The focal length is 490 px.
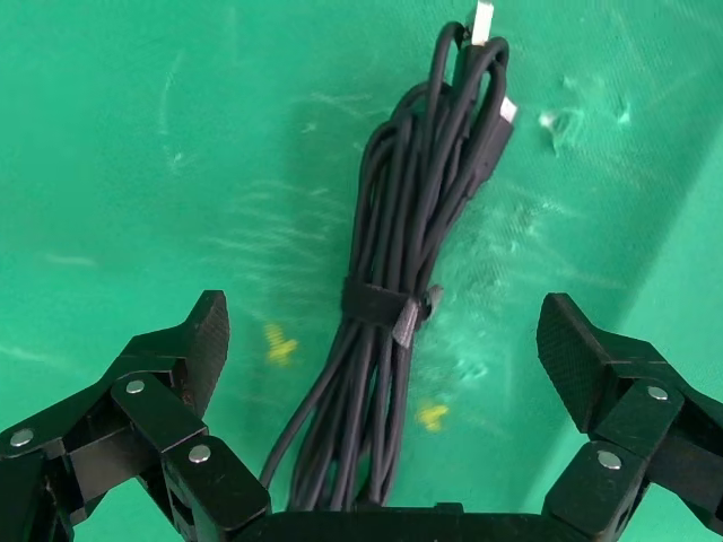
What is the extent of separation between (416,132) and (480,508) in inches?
5.97

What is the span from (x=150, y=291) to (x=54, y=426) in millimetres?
101

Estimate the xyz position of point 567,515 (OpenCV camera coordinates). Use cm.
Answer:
(3.1, 3.6, 7.2)

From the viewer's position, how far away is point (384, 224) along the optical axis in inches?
6.83

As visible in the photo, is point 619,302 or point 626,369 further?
point 619,302

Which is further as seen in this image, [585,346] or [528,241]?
[528,241]

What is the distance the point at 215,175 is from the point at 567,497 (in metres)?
0.157

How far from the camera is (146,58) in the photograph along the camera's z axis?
18.1 cm

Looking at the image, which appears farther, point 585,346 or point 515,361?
point 515,361

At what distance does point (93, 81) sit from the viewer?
7.15 inches

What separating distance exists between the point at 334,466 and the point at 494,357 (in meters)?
0.074

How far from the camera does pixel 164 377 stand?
0.112 meters

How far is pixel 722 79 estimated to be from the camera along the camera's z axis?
0.180 metres

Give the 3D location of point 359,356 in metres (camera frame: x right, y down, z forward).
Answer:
(-0.001, 0.031, 0.176)

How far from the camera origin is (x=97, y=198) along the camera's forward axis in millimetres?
187

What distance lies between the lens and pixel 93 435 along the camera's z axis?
3.89 inches

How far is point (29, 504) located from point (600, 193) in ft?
0.626

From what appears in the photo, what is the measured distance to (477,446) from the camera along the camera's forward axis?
7.76 inches

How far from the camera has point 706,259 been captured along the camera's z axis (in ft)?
0.615

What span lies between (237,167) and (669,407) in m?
0.154

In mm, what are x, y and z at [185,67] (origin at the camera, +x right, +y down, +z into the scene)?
(-65, -75, 181)
